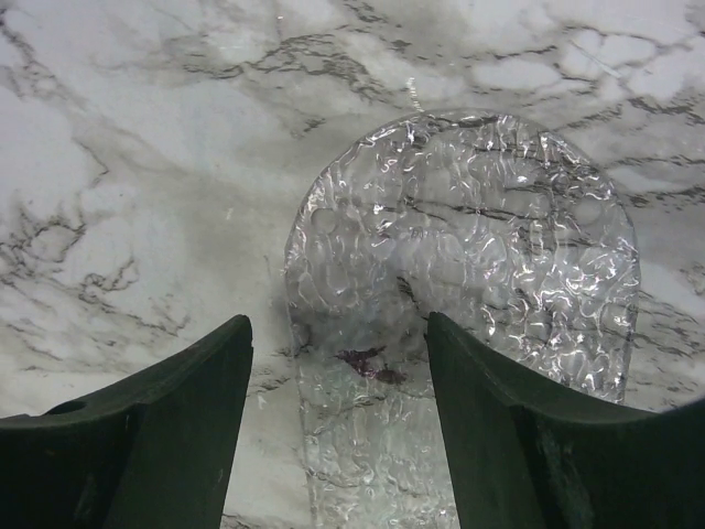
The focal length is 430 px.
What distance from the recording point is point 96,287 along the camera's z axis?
18.0 centimetres

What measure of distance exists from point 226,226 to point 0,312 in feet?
0.414

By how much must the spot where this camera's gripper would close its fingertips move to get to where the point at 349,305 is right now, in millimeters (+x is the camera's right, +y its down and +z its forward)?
(4, -5, 10)

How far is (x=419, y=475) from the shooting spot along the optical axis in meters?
0.176

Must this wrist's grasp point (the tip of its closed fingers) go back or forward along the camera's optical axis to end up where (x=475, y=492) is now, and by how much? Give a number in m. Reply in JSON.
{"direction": "back", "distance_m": 0.060}

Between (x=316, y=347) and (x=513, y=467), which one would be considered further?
(x=316, y=347)

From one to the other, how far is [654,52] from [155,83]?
0.155m

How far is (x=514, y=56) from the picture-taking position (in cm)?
12.4

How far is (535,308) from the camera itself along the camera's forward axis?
14.5 centimetres

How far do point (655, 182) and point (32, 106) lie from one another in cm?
21.7

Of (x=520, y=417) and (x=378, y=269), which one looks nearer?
(x=520, y=417)

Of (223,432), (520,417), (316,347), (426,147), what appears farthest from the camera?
(316,347)

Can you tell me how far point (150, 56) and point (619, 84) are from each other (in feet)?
0.488

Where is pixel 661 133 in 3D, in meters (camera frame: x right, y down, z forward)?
(0.088, -0.039, 0.123)

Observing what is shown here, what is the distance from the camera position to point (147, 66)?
14.7 cm

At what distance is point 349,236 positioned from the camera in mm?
151

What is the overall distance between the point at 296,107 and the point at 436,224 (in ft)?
0.197

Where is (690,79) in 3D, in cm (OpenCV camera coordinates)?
(9.2, -5.2, 11.8)

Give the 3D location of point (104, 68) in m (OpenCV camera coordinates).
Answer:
(-0.089, -0.070, 0.151)

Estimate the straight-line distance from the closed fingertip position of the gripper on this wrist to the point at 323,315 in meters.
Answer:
0.015

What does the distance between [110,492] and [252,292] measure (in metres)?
0.105

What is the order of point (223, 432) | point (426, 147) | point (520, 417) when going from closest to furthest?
point (520, 417) → point (223, 432) → point (426, 147)

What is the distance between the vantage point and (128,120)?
15.5 cm

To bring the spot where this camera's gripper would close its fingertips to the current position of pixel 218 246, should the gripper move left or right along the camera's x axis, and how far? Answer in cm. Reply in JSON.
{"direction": "left", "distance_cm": 4.6}

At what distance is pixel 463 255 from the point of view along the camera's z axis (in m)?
0.144

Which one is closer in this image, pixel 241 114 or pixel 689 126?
pixel 689 126

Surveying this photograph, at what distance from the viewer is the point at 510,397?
7.6 centimetres
